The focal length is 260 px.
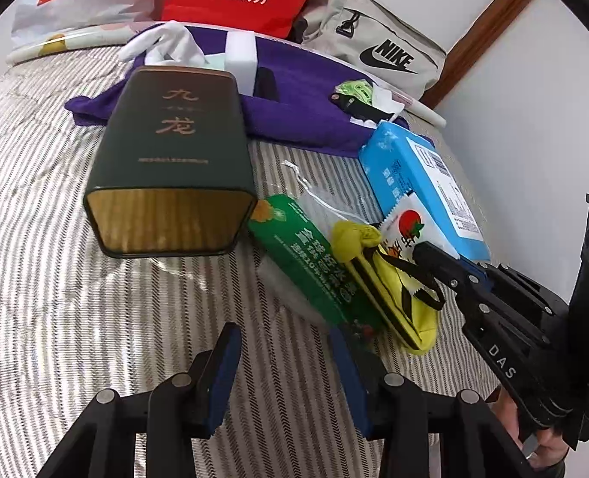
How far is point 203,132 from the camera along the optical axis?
11.6 centimetres

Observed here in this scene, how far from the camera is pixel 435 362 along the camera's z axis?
0.192 meters

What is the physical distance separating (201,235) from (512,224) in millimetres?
697

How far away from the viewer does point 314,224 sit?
0.204 meters

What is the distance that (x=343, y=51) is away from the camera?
0.388 meters

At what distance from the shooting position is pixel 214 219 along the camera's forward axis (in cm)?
12.3

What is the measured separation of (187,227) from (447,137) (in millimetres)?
784

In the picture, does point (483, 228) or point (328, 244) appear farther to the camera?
point (483, 228)

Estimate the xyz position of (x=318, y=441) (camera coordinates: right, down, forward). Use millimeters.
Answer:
(15, 120, 123)

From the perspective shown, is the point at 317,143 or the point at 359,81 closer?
the point at 317,143

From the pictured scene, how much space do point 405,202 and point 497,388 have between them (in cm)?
29.2

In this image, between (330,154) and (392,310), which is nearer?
(392,310)

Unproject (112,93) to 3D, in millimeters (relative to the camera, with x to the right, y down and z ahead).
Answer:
(-135, -115, 142)

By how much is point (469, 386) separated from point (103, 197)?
33.0cm

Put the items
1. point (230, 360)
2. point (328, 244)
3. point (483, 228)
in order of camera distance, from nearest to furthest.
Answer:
point (230, 360) < point (328, 244) < point (483, 228)

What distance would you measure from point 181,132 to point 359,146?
0.668ft

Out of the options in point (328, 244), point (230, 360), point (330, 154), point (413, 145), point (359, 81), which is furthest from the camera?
point (359, 81)

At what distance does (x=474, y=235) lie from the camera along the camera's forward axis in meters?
0.202

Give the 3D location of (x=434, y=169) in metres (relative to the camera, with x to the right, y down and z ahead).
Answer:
(0.137, -0.070, 0.227)

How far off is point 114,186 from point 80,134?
0.146 m

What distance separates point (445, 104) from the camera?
629mm

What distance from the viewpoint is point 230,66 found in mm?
195

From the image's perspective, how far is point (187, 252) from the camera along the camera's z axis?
146 millimetres
